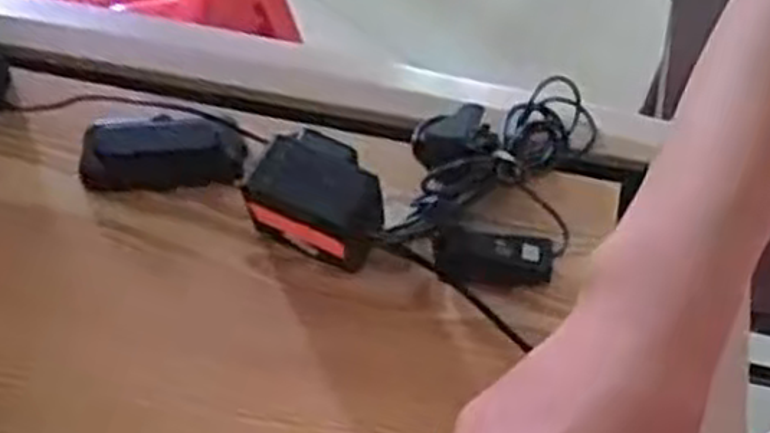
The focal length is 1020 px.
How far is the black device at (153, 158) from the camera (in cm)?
70.8
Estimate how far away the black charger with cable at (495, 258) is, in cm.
69.1
